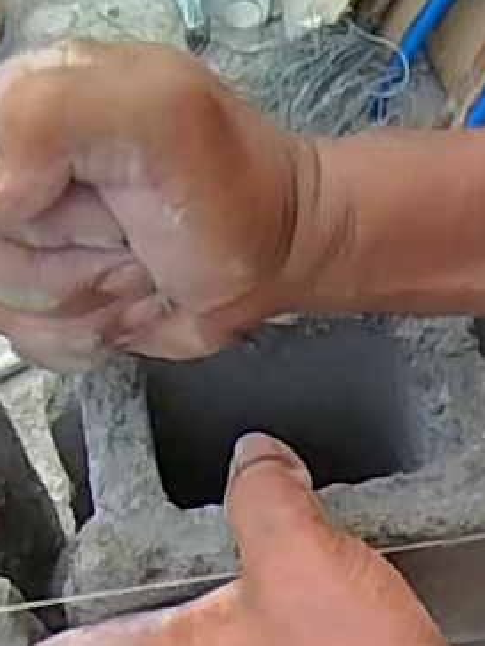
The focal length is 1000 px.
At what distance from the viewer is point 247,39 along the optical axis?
1365mm

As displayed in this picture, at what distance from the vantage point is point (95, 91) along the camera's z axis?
0.744ft

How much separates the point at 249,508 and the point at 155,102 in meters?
0.122

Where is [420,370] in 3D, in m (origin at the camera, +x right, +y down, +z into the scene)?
(0.060, 0.016, 0.342)

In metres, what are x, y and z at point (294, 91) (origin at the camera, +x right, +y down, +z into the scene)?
(0.062, -0.283, 1.262)

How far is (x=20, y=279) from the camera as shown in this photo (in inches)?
10.11

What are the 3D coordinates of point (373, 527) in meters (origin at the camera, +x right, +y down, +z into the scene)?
(0.041, 0.064, 0.309)

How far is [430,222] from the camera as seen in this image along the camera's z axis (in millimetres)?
274

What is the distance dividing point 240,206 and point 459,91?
1.015 metres

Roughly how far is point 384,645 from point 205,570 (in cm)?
6.5

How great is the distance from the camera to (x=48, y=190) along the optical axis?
230mm

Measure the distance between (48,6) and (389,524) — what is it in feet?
4.110

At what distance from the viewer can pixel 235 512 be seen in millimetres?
293

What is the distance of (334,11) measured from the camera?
125.6cm

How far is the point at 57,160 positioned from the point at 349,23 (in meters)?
1.092

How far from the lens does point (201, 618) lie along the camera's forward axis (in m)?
0.297

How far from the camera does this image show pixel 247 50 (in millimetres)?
1358
